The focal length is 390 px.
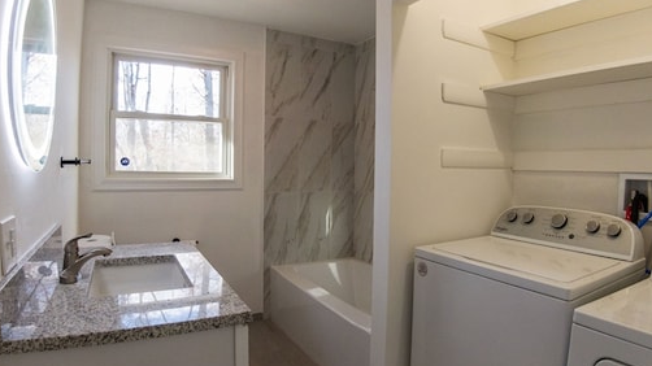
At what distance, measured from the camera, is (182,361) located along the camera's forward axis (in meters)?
1.09

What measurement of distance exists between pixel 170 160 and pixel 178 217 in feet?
1.42

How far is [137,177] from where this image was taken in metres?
2.83

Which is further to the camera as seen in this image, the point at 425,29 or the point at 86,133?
the point at 86,133

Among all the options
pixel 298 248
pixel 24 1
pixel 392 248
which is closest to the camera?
pixel 24 1

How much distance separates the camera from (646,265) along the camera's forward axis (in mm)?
1514

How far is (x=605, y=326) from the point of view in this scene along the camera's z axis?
1010mm

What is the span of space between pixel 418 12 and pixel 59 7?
147cm

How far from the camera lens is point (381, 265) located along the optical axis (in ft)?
5.55

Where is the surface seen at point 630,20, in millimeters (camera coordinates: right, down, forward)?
(1246, -667, 1580)

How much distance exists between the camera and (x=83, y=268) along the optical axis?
164cm

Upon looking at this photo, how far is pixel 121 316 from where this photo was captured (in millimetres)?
1121

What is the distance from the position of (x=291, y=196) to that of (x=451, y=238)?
5.81 ft

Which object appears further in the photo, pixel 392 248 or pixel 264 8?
pixel 264 8

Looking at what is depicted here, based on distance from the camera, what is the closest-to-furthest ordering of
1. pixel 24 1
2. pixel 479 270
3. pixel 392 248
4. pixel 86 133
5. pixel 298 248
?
pixel 24 1, pixel 479 270, pixel 392 248, pixel 86 133, pixel 298 248

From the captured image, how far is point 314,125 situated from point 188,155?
3.49 ft

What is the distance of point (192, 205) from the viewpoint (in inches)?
116

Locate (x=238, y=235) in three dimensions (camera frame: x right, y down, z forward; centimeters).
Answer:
(-69, 41, 310)

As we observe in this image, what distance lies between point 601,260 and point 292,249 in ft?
7.69

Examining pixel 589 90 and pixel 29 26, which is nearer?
pixel 29 26

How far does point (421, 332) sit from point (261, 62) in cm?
235

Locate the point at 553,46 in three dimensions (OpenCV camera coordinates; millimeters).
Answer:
(1090, -655, 1855)

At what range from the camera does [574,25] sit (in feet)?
5.79
